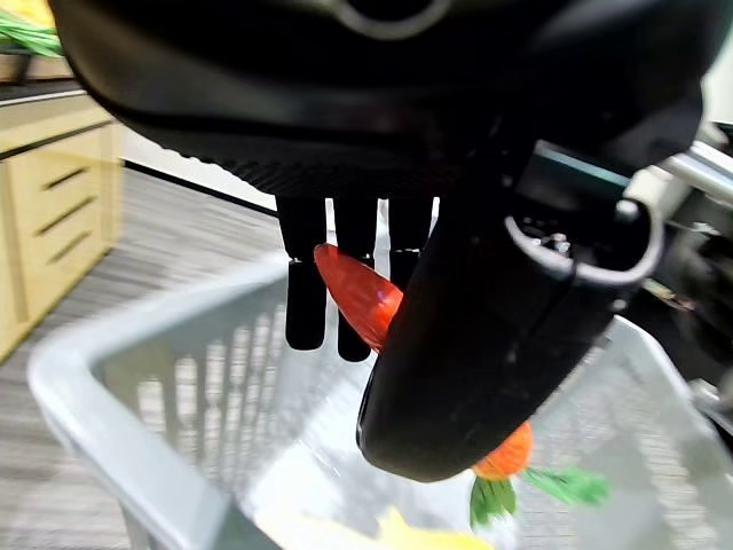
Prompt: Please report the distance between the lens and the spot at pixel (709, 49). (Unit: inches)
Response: That's 1.7 in.

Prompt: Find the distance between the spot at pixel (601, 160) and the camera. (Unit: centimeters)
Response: I'd say 5.4 cm.

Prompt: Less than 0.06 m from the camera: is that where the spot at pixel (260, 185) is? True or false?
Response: false

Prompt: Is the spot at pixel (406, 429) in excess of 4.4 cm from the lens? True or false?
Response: true

